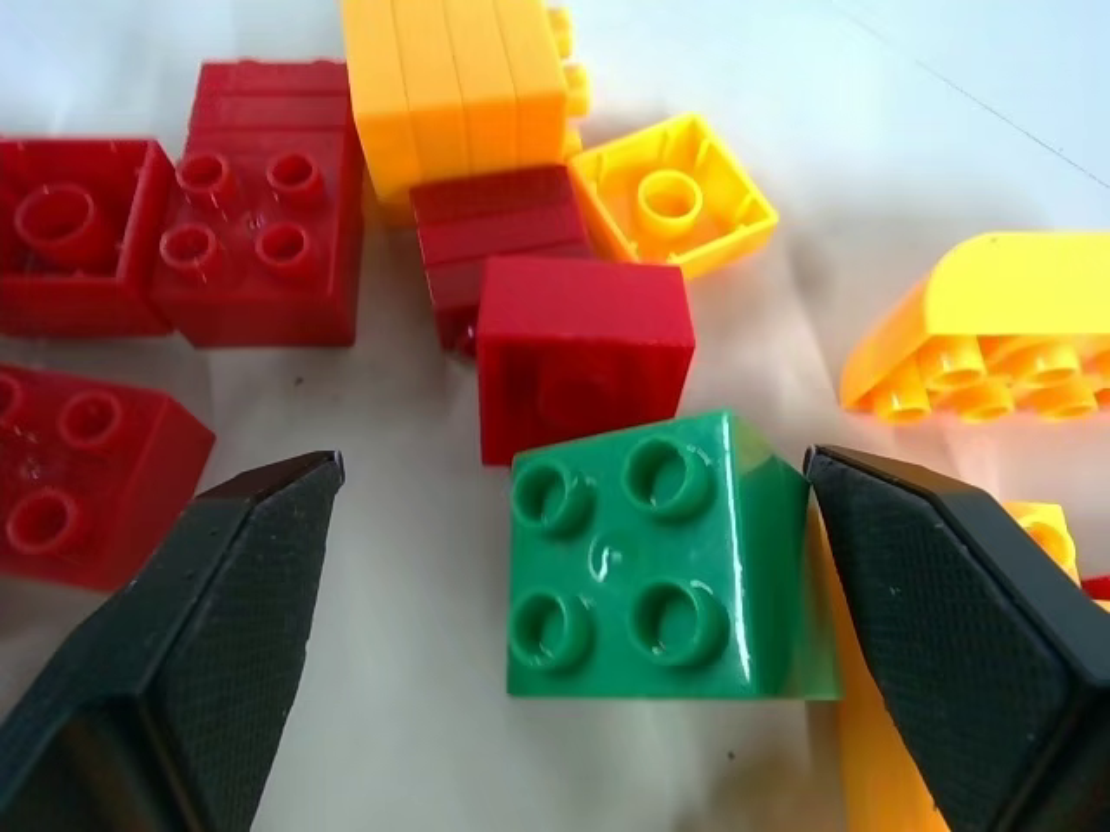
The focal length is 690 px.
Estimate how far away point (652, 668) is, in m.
0.079
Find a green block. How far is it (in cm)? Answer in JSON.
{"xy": [652, 557], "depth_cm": 8.3}
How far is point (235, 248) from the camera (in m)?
0.113
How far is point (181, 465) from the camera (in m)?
0.109
